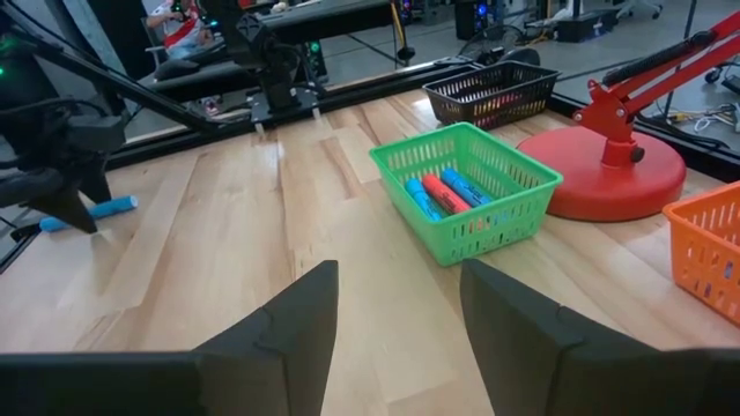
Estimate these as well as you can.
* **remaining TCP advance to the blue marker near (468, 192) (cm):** 25
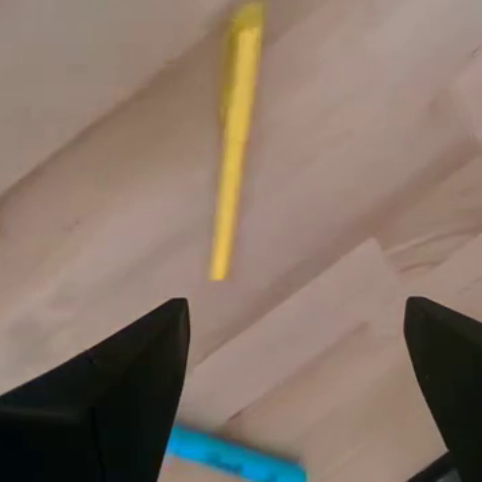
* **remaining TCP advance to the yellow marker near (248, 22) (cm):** 13
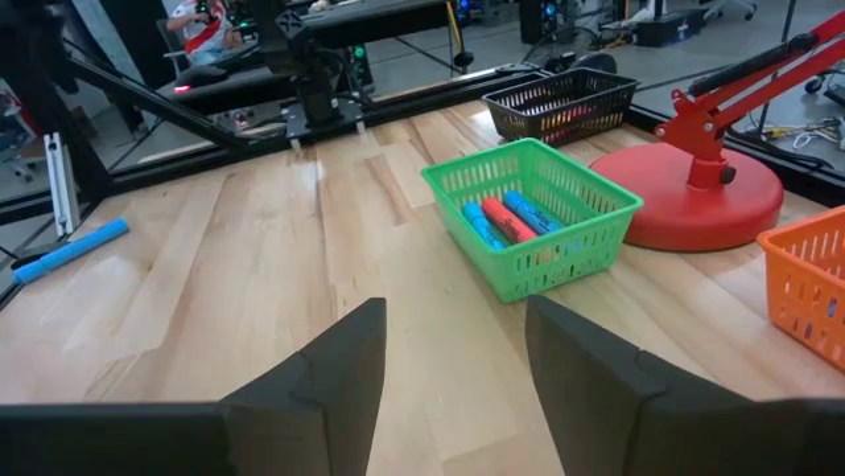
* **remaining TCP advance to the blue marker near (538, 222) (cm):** 24
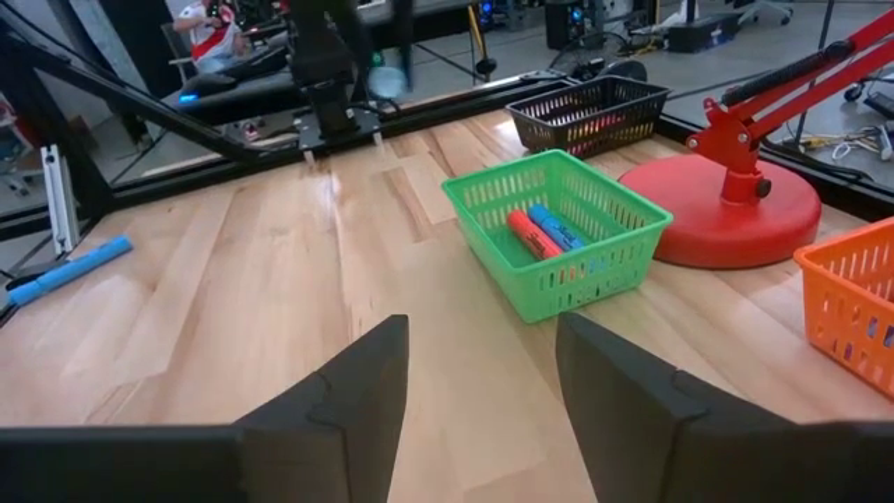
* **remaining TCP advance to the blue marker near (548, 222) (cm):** 27
